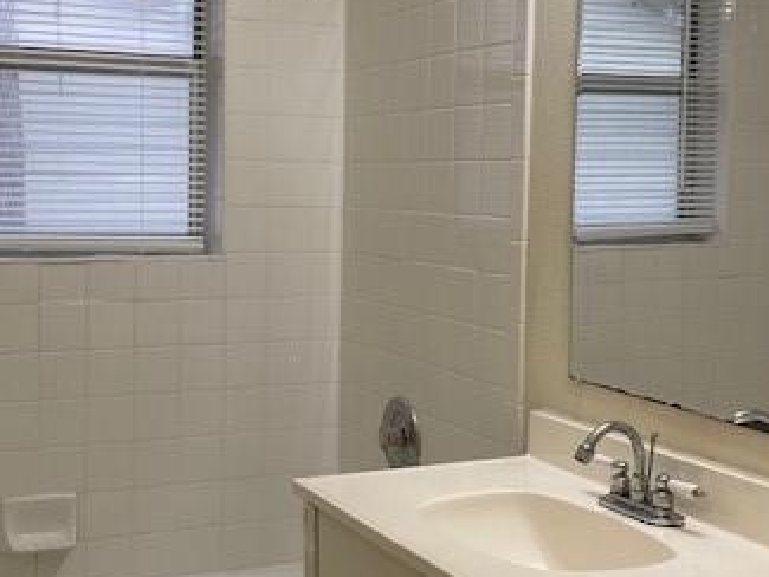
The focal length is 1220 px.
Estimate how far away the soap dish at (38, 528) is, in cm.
273.1
